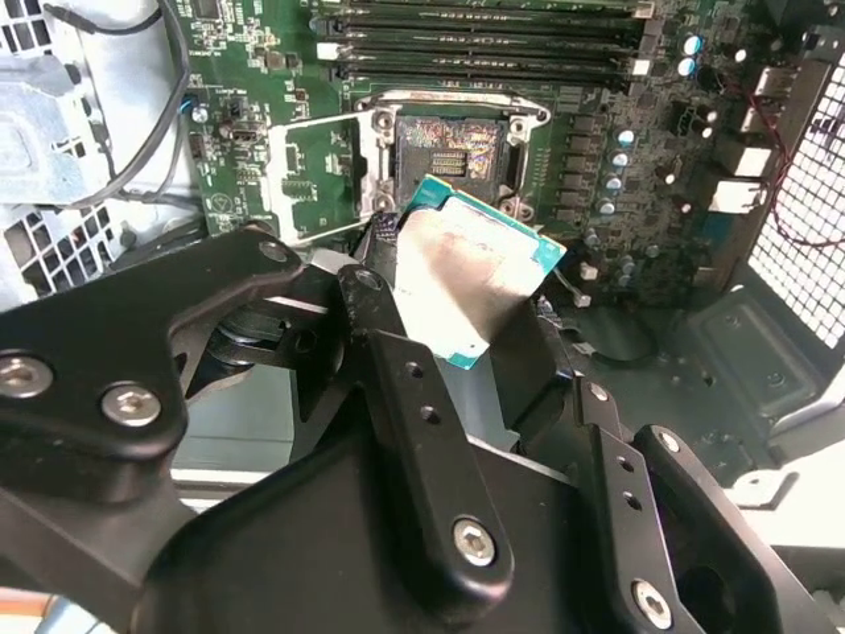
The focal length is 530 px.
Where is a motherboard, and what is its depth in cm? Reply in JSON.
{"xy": [594, 119], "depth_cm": 27.4}
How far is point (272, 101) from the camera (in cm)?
27.4
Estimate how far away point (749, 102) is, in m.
0.25
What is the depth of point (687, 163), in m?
0.29
